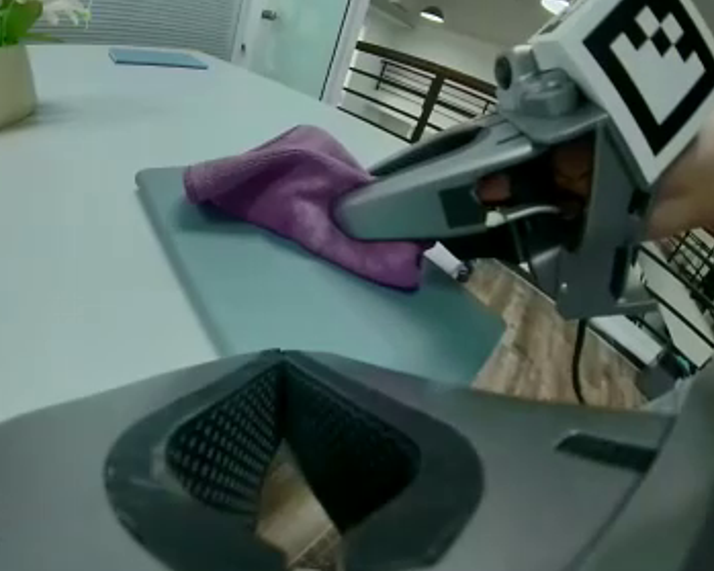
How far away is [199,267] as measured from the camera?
0.454 ft

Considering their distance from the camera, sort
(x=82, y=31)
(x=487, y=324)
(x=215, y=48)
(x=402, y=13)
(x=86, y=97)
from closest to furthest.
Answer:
(x=487, y=324)
(x=86, y=97)
(x=82, y=31)
(x=215, y=48)
(x=402, y=13)

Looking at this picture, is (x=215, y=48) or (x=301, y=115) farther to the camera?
(x=215, y=48)

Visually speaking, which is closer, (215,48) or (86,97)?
(86,97)

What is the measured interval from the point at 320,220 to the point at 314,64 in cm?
244.4

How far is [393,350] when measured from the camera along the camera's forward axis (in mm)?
151

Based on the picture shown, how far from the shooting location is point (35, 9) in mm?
98

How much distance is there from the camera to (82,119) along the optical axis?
0.663 ft

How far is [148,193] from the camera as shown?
0.16 m

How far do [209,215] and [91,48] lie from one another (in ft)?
2.64

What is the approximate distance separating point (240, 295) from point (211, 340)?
25 mm

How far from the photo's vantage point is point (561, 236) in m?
0.15

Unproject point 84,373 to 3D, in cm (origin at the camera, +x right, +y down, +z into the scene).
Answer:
(-9.5, 4.0, 8.9)

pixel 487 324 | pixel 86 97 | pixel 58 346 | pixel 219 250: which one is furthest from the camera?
pixel 86 97

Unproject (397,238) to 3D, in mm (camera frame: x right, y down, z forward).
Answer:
(21, -23, 159)

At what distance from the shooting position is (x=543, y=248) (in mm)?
159

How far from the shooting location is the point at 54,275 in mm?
103

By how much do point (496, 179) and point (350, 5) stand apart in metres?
2.45

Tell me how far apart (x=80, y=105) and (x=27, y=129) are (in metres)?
0.10

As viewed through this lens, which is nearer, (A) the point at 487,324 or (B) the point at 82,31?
(A) the point at 487,324

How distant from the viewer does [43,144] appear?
153 millimetres

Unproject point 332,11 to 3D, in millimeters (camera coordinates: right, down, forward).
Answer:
(-76, -1964, 1685)

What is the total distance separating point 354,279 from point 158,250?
109 mm
